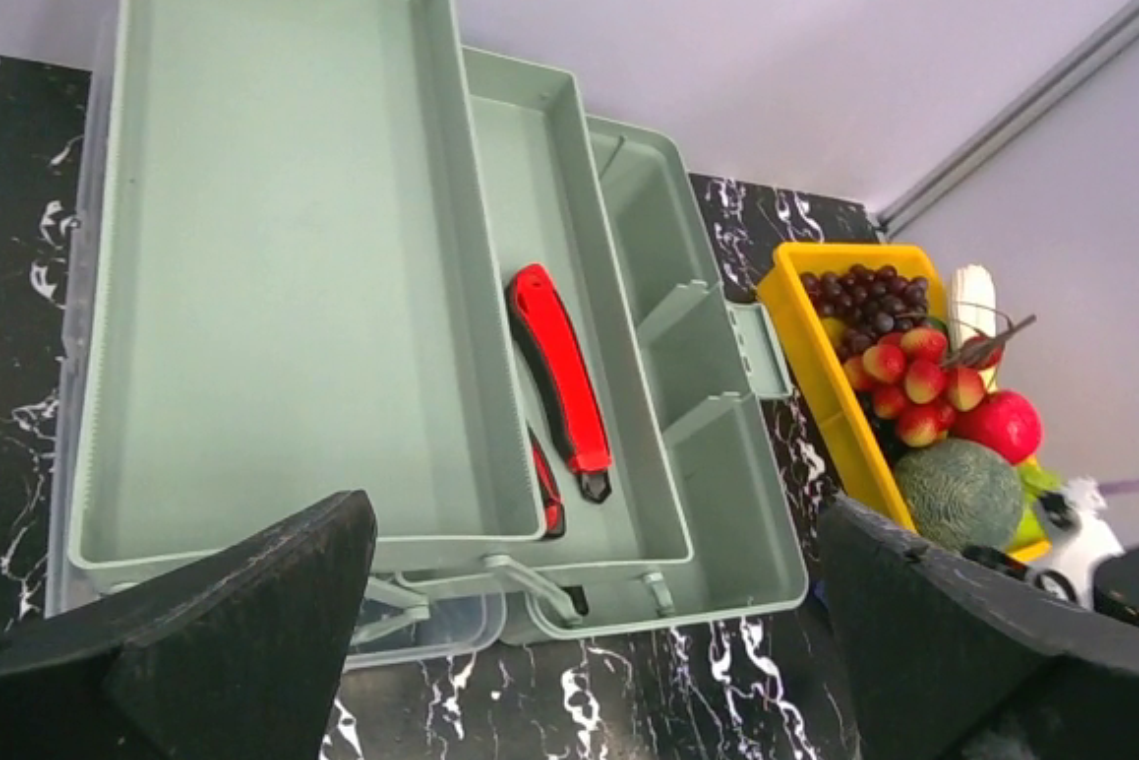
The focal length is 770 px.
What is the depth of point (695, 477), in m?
0.641
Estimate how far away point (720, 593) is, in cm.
60.2
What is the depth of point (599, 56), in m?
0.685
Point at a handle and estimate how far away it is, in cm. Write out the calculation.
Position in the image: (541, 323)
Edges: (521, 270), (605, 500)
Apparent size = sqrt((605 - 521)^2 + (500 - 270)^2) = 245 px
Physical size ≈ 15.6 cm
Distance = focal length * physical size / apparent size = 770 * 15.6 / 245 = 49.0 cm
